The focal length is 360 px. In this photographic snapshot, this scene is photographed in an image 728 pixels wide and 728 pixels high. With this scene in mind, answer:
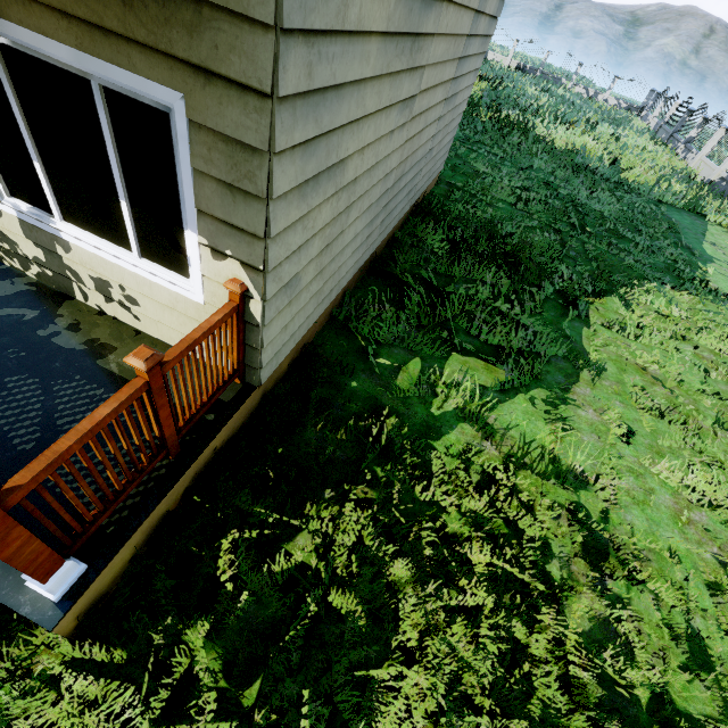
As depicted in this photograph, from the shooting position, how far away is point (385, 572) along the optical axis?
9.02 ft

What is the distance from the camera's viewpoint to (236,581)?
2635 millimetres

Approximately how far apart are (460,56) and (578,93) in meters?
37.1

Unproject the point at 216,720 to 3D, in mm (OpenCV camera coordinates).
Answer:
(-832, 2015, 2057)

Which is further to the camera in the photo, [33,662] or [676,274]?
[676,274]

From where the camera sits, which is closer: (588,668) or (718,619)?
(588,668)

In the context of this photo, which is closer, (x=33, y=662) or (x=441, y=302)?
(x=33, y=662)

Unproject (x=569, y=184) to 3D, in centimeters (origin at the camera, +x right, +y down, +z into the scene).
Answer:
(677, -591, 1200)

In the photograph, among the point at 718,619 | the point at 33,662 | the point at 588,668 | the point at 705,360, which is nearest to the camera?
the point at 33,662

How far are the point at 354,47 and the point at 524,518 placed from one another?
12.9 ft

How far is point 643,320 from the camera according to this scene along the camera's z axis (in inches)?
263

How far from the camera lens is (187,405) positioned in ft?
8.66

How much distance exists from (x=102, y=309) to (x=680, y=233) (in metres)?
15.3

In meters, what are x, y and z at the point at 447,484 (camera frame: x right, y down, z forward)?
(0.80, 1.15, 3.50)

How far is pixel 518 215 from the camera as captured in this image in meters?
9.09

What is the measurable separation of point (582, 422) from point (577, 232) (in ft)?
22.2

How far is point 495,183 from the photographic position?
10031mm

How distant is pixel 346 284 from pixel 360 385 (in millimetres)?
1499

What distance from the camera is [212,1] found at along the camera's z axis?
1.59 meters

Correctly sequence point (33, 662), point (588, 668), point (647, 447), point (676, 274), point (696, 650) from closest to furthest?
point (33, 662)
point (588, 668)
point (696, 650)
point (647, 447)
point (676, 274)

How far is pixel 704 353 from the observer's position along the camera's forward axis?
21.2 feet

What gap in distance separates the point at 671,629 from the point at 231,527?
12.6 feet

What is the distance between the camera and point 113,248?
9.48 ft
